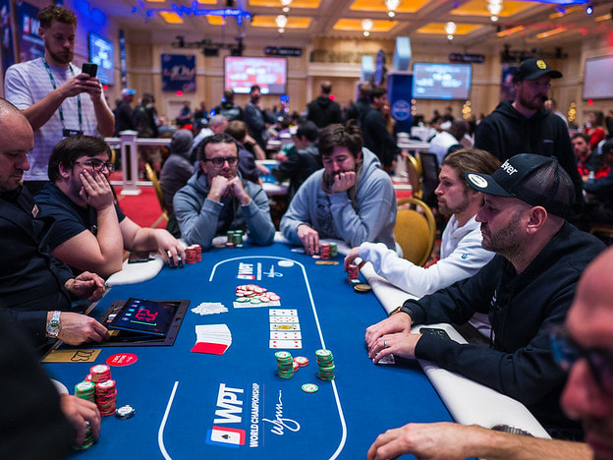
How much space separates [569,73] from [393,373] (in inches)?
775

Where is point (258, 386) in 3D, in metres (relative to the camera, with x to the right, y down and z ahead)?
(-0.13, 0.43, 1.33)

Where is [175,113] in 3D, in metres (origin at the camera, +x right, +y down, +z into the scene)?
(-4.79, -4.25, 17.67)

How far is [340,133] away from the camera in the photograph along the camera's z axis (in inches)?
115

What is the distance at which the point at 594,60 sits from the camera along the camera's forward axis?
15524 mm

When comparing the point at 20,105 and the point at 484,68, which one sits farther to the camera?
the point at 484,68

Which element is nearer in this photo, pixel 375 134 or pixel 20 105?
pixel 20 105

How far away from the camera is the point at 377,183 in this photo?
3003mm

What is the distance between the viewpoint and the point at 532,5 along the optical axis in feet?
39.7

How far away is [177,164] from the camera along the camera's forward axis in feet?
15.0

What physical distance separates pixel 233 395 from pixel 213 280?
99 cm

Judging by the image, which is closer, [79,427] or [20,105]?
[79,427]

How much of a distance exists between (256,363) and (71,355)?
1.90ft

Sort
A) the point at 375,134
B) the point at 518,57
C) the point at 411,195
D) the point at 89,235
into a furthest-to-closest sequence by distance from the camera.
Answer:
the point at 518,57 > the point at 411,195 > the point at 375,134 > the point at 89,235

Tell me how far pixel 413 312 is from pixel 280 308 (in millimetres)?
514

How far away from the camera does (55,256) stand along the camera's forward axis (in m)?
2.18

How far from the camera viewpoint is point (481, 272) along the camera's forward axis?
187 cm

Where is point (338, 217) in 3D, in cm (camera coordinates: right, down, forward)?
(20, -7, 296)

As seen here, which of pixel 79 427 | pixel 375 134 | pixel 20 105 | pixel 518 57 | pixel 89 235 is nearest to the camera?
pixel 79 427

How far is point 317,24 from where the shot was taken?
15.1 meters

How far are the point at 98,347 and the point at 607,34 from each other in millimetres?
17947

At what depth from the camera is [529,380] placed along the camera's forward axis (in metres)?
1.27

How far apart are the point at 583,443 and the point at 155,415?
97 centimetres
